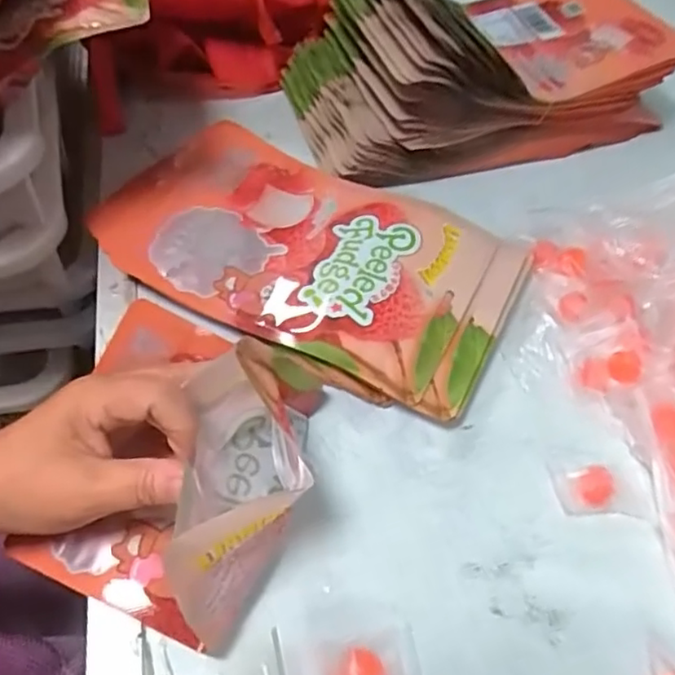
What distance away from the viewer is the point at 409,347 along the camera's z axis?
37.9cm

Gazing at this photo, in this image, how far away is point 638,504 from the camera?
0.35m

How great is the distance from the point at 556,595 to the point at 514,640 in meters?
0.03

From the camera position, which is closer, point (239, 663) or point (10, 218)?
point (239, 663)

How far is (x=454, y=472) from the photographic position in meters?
0.36

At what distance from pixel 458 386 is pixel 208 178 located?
9.20 inches

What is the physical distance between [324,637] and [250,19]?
0.47 meters

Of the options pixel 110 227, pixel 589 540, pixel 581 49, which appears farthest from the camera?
pixel 581 49

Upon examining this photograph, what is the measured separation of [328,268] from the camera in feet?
1.35

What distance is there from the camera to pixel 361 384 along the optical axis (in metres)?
0.38

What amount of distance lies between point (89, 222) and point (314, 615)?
0.31 m

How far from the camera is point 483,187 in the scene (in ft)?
1.68

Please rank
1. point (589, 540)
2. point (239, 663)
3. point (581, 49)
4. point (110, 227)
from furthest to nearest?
point (581, 49)
point (110, 227)
point (589, 540)
point (239, 663)

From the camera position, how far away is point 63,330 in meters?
0.53

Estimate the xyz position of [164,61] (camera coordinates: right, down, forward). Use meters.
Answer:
(-0.139, -0.221, 0.501)

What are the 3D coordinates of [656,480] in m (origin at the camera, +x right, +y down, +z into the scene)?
(0.179, 0.080, 0.351)

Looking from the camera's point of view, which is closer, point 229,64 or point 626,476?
point 626,476

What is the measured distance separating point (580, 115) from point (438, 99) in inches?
5.44

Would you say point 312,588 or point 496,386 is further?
point 496,386

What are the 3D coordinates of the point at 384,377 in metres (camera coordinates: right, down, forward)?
(0.027, 0.024, 0.365)

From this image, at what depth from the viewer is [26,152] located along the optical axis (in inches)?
14.63

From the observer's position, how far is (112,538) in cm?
32.0

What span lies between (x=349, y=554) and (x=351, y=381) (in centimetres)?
10.1
